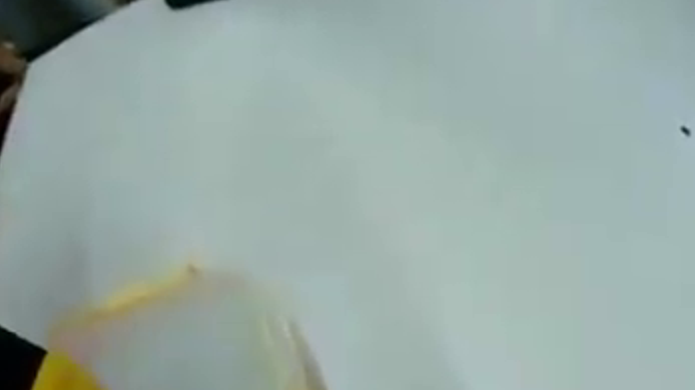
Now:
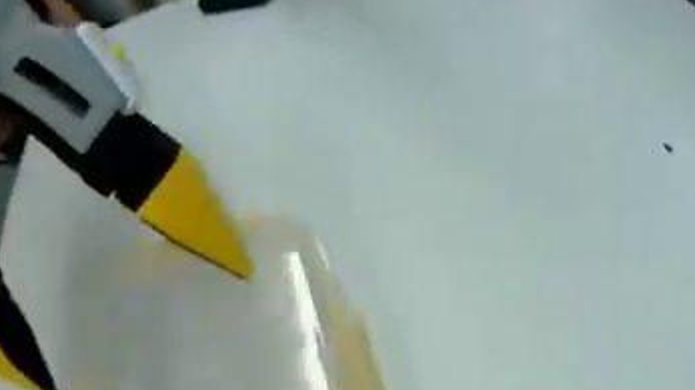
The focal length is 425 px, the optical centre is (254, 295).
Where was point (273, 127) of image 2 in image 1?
[242, 131]
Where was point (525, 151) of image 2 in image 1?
[525, 140]
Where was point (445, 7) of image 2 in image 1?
out of view
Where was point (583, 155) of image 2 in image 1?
[590, 140]
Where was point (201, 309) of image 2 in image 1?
[170, 345]
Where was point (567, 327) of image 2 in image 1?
[573, 350]
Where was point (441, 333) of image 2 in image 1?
[429, 366]
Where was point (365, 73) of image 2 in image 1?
[342, 60]
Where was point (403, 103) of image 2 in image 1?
[385, 92]
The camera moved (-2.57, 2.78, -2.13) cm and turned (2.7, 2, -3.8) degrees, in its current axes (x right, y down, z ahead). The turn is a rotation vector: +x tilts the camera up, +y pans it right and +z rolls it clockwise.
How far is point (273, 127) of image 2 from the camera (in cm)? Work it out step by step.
Match in image 1: (242, 131)
Lens distortion: too large to triangulate
Estimated depth ≈ 31.2 cm
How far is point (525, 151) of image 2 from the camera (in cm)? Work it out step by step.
Match in image 1: (525, 140)
Lens distortion: too large to triangulate
Estimated depth ≈ 24.7 cm
